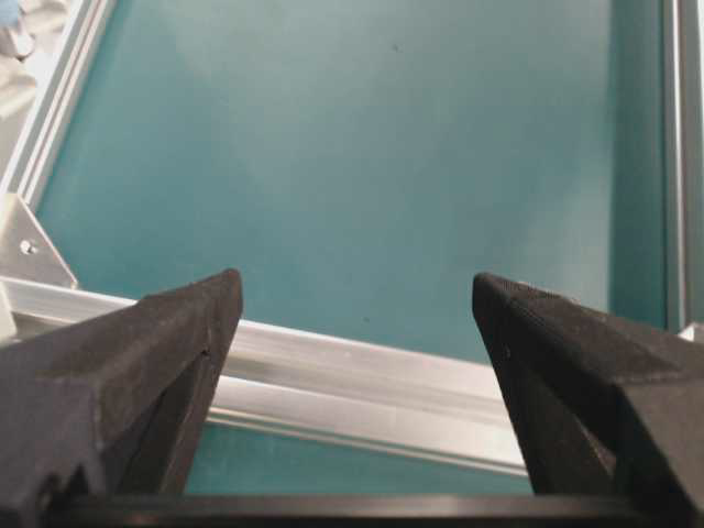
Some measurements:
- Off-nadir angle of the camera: 23°
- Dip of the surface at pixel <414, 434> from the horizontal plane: 0°
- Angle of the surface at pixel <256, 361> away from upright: 67°
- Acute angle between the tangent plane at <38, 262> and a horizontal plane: 8°
